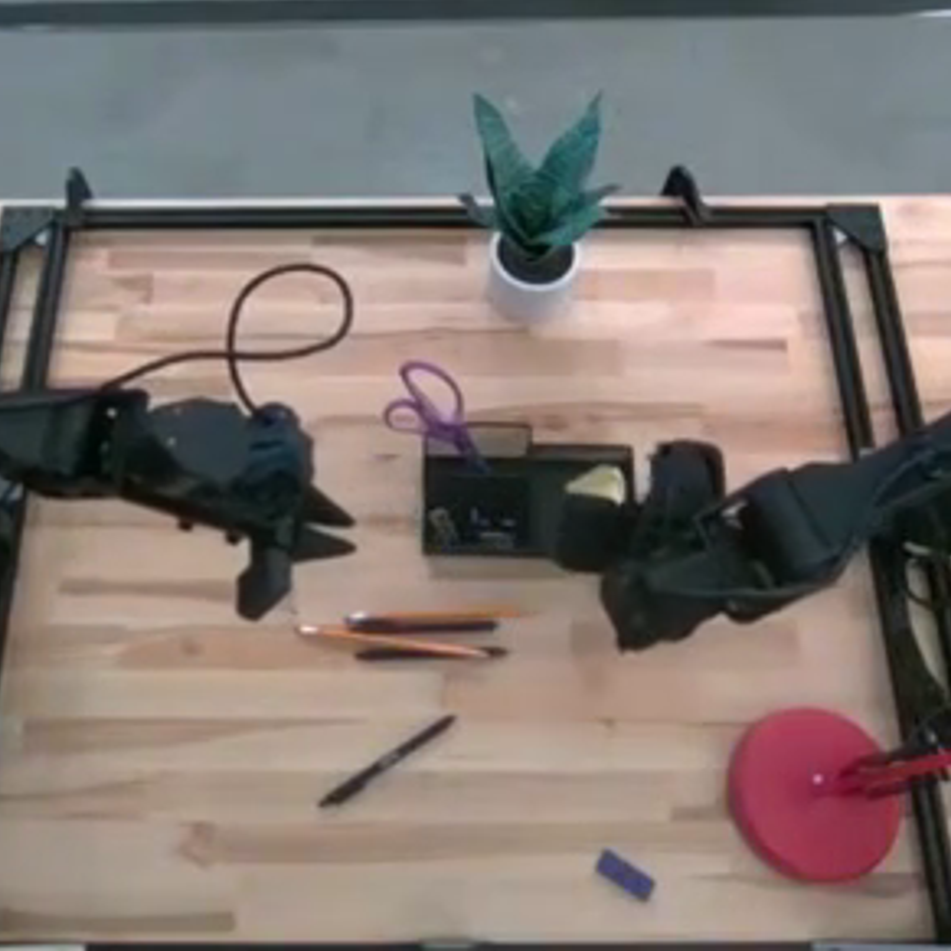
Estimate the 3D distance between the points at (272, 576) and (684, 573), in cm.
29.4
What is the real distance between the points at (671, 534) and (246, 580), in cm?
32.6
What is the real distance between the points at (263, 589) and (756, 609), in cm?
34.6
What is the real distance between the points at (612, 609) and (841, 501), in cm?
17.4
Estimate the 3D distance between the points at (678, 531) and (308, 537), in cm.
28.8
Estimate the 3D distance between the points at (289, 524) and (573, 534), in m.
0.222
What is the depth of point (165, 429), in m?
0.708
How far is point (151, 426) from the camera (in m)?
0.704
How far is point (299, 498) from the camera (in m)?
0.866
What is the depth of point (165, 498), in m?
0.782
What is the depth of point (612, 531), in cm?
81.8
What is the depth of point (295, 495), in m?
0.864
